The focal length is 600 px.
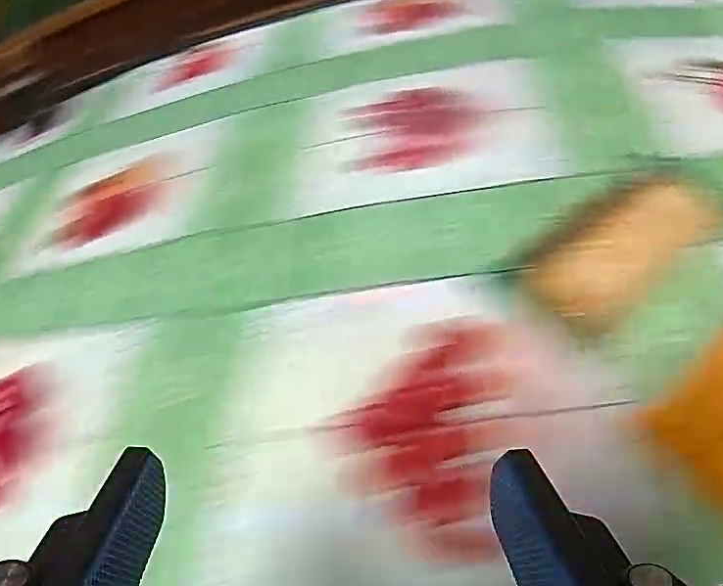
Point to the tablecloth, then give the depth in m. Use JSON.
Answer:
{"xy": [257, 250], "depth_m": 0.288}

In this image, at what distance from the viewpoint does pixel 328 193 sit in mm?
306

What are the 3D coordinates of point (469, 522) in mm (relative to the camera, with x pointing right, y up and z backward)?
(33, -69, -171)

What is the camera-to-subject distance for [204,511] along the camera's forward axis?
7.72 inches

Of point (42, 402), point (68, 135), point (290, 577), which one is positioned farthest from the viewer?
point (68, 135)

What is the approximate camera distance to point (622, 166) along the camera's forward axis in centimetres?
26.3

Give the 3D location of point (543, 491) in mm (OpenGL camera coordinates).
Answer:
(32, -34, -97)

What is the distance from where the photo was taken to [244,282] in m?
0.275

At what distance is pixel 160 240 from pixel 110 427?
122 mm

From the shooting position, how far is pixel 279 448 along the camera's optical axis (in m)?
0.207

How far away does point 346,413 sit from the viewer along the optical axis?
21.0 centimetres

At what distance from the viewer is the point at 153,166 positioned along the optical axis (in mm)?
388

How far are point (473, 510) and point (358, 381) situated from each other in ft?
0.221

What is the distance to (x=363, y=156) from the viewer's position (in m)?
0.323

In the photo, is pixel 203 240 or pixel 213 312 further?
pixel 203 240

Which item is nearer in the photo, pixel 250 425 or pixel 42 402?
pixel 250 425

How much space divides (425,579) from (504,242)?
0.143 m

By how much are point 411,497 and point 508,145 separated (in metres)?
0.191
